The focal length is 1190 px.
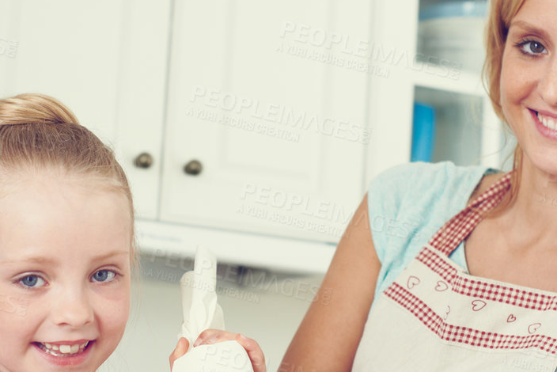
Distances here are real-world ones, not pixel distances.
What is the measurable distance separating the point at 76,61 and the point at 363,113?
1.67ft

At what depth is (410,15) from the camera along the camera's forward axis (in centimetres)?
214

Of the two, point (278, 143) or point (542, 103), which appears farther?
point (278, 143)

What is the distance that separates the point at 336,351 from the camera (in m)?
1.29

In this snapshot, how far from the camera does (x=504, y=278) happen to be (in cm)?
126

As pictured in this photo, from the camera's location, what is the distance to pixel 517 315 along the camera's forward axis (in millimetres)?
1197

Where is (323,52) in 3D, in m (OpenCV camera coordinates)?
(0.08, -0.23, 2.06)

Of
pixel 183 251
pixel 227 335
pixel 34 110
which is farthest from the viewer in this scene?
pixel 183 251

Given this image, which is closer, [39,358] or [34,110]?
[39,358]

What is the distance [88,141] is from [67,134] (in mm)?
19

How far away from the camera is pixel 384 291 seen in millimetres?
1282

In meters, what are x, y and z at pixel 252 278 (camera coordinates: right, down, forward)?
(-0.05, 0.18, 2.26)

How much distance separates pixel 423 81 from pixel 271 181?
356mm

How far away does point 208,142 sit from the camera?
1.94 m

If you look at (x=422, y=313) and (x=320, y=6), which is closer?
(x=422, y=313)

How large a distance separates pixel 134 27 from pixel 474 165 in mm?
712

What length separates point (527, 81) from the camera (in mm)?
1232

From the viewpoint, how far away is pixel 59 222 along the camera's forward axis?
0.93 metres

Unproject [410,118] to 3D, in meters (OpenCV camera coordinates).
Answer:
(0.23, -0.12, 2.12)

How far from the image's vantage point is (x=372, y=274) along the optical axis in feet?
4.35

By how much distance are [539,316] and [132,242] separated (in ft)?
1.38

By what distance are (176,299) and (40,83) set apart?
0.55 m

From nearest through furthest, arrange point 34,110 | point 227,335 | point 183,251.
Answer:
1. point 227,335
2. point 34,110
3. point 183,251
